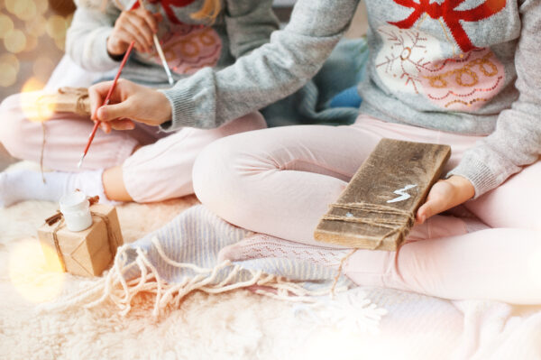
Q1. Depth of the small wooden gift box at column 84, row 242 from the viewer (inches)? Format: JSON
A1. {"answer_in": 46.9}

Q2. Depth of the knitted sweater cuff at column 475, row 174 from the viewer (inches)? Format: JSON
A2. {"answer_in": 45.5}

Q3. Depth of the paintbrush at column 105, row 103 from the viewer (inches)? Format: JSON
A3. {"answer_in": 47.7}

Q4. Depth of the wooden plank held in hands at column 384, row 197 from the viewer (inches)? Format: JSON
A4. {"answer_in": 42.3}

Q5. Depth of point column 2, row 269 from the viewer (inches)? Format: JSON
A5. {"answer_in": 49.6}

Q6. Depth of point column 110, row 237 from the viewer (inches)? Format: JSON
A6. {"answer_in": 49.5}

